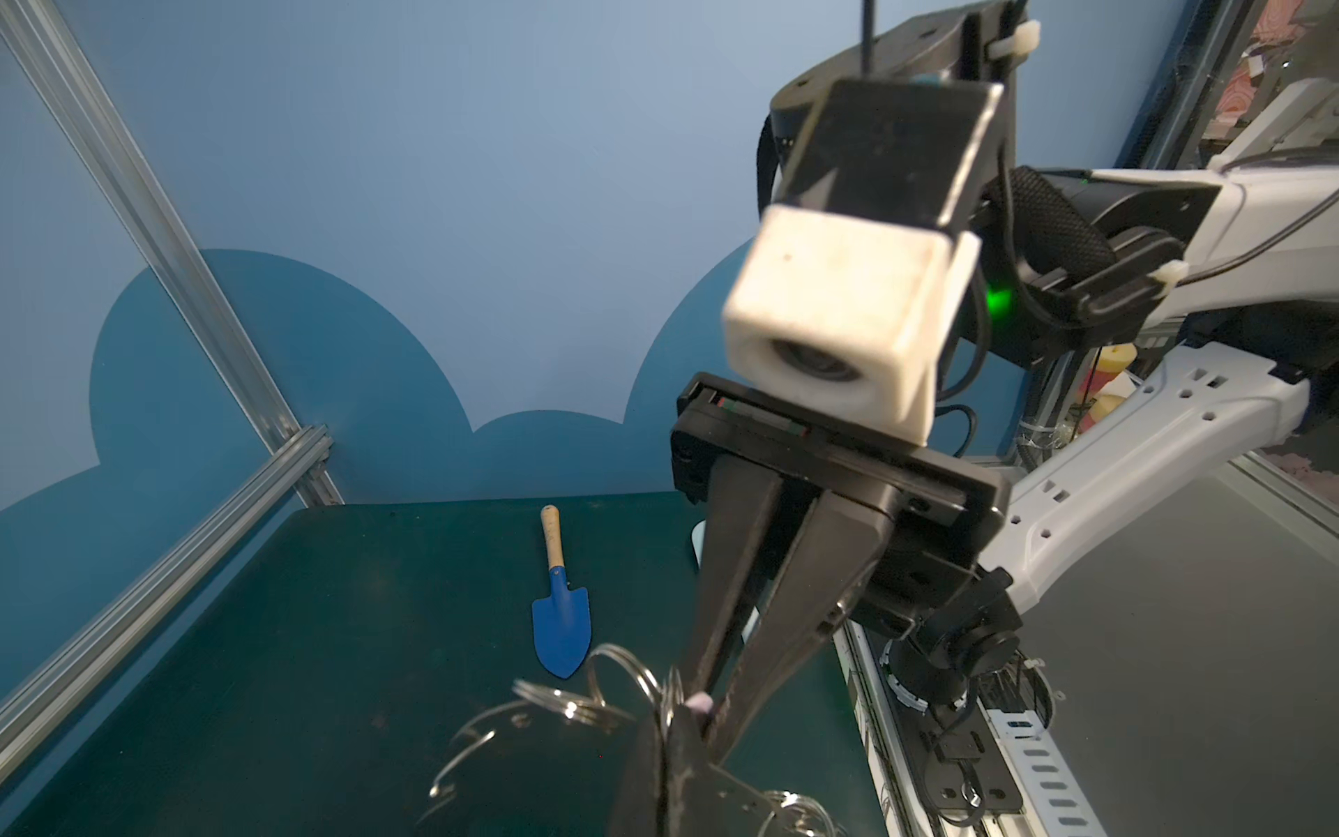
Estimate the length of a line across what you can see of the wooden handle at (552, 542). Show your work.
True size ≈ 7.7 cm
Edge pixels: (549, 505), (555, 567)
Apparent size = √((555 - 549)² + (567 - 505)²) = 62 px
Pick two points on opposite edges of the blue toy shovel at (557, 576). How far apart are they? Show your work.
True size ≈ 19.7 cm
Edge pixels: (551, 505), (566, 678)
Apparent size = √((566 - 551)² + (678 - 505)²) = 174 px
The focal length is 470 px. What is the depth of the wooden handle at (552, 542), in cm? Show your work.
Distance = focal length × true size / apparent size = 470 × 7.7 / 62 = 58.4 cm
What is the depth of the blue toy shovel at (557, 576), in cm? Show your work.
Distance = focal length × true size / apparent size = 470 × 19.7 / 174 = 53.2 cm
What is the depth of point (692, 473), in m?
0.174
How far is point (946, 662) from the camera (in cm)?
35.7
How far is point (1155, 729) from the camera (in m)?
0.396
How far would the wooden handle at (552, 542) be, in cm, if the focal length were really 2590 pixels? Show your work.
Distance = focal length × true size / apparent size = 2590 × 7.7 / 62 = 321.7 cm
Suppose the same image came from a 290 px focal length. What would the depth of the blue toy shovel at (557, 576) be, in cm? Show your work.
Distance = focal length × true size / apparent size = 290 × 19.7 / 174 = 32.8 cm
